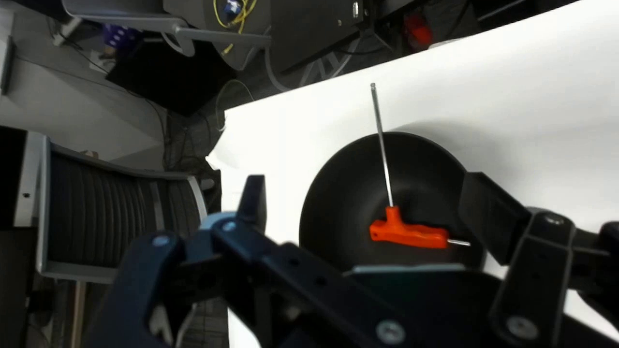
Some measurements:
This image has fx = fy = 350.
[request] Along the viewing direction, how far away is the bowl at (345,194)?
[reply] 1.4 feet
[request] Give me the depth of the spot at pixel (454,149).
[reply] 1.2 feet
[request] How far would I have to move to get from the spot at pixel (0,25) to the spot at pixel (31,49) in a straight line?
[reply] 0.6 feet
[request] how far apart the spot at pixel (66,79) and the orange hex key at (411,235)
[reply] 8.9 feet
